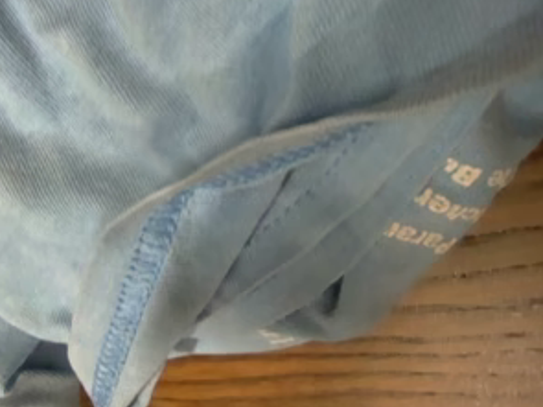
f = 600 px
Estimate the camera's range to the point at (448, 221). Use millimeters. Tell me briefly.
124 mm, roughly.
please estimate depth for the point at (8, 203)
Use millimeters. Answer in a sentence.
Its depth is about 143 mm.
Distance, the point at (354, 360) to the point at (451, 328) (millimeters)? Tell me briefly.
About 30 mm apart.
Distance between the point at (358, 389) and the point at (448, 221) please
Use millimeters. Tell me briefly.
67 mm
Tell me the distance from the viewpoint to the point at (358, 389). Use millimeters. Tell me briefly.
Roughly 168 mm.
